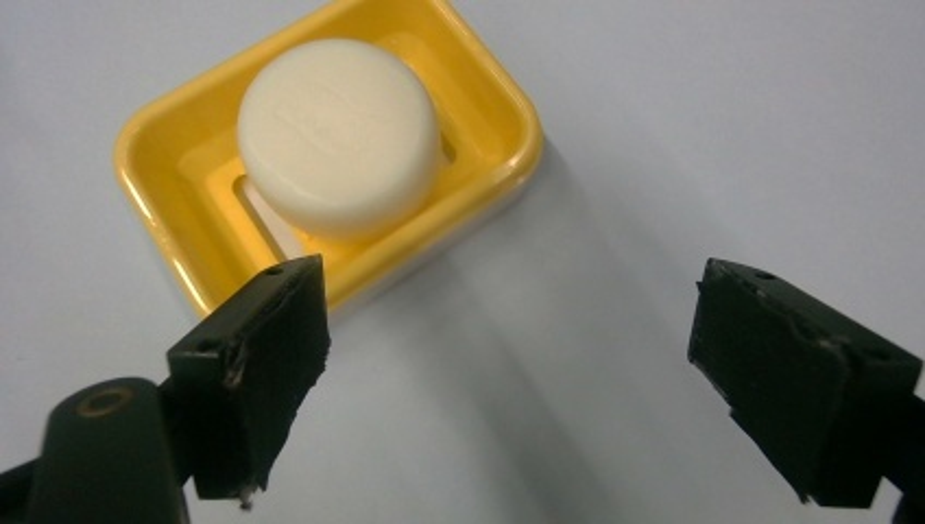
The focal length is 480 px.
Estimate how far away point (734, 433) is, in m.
0.179
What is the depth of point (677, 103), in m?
0.210
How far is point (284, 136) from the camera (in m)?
0.147
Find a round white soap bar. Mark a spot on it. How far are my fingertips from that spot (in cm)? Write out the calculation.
Where the fingertips would meet: at (499, 289), depth ≈ 11.2 cm
Round white soap bar: at (339, 132), depth ≈ 14.8 cm
Forward = object depth − fingertip depth = 14.8 − 11.2 = 3.6 cm
Right of the fingertips ≈ -4.7 cm
Down from the fingertips ≈ -4.7 cm
Total distance = √(forward² + right² + down²) = √(3.6² + (-4.7)² + (-4.7)²) = 7.6 cm
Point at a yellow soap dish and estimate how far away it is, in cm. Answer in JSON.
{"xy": [153, 186], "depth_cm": 16.0}
